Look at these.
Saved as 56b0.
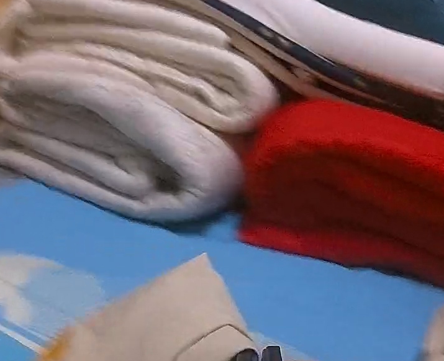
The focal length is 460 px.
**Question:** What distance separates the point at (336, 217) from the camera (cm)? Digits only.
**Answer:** 74.8

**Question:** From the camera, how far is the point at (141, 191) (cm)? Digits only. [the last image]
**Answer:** 79.4

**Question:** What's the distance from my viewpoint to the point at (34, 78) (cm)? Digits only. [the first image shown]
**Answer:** 84.5

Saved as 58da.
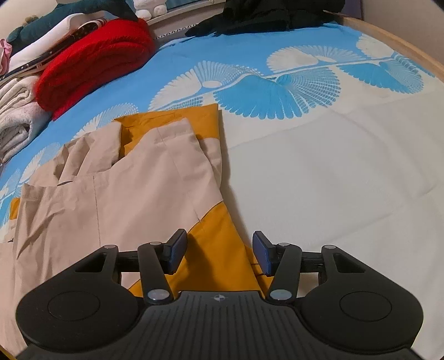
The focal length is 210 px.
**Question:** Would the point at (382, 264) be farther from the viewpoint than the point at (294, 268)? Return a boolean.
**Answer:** True

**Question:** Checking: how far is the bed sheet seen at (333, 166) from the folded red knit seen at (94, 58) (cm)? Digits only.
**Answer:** 85.9

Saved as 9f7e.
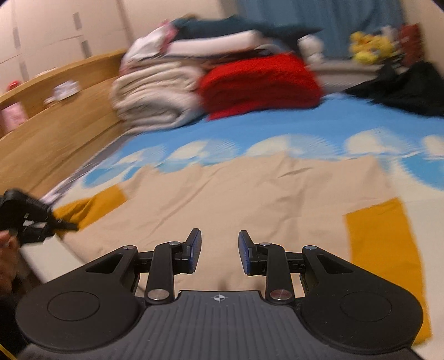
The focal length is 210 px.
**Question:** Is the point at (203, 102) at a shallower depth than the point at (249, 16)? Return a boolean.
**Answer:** True

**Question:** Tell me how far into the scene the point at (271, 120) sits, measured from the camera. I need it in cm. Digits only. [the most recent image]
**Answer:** 81.0

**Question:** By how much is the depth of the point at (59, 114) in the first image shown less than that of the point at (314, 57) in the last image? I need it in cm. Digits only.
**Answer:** 24.1

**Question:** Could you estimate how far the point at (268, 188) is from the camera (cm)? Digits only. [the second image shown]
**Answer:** 23.0

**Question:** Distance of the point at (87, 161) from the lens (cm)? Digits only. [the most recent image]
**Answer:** 104.8

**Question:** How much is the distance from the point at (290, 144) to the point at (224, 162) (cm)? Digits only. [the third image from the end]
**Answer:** 12.4

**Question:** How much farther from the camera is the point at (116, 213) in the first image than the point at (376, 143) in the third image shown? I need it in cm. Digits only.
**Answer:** 34.2

